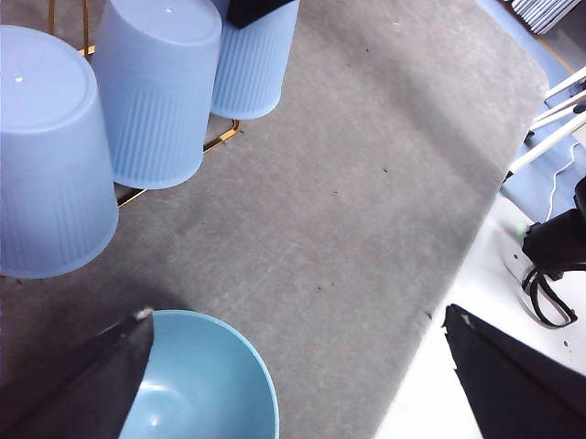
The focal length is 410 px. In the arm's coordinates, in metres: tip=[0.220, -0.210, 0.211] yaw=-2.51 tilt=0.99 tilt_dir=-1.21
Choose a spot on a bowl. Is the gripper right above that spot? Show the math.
Bowl: at (198, 383)
Going straight down, the gripper lands at: (196, 410)
Error right in the image ≈ -0.002 m
Error up in the image ≈ 0.014 m
Image right, in the arm's axes = (cos(yaw), sin(yaw)) = (cos(-2.51), sin(-2.51)) = (-0.807, -0.590)
Image up, in the arm's axes = (-sin(yaw), cos(yaw)) = (0.590, -0.807)
Move = error right × image right + error up × image up = -0.002 × (-0.807, -0.590) + 0.014 × (0.590, -0.807) = (0.010, -0.010) m
New position = tip + move = (0.220, -0.210) + (0.010, -0.010) = (0.230, -0.220) m
Distance to move = √(0.010² + (-0.010)²) = 0.014 m
Lined up (within 0.02 m)? 0.014 < 0.02, so yes
